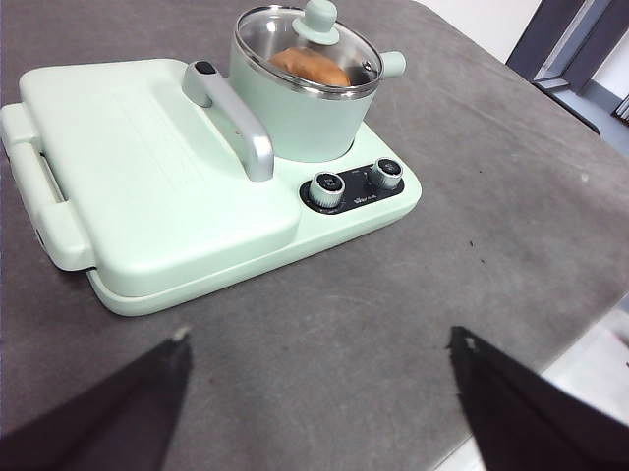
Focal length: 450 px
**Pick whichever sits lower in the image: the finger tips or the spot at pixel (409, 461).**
the spot at pixel (409, 461)

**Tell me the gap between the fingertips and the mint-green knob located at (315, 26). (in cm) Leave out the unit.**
38.7

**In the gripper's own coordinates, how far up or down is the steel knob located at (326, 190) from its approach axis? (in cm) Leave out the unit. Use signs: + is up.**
-3.8

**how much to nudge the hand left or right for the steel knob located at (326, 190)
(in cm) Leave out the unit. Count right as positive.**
0.4

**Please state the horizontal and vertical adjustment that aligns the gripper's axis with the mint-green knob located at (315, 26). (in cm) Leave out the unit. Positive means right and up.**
(-0.7, 10.9)

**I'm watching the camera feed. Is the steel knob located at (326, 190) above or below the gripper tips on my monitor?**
above

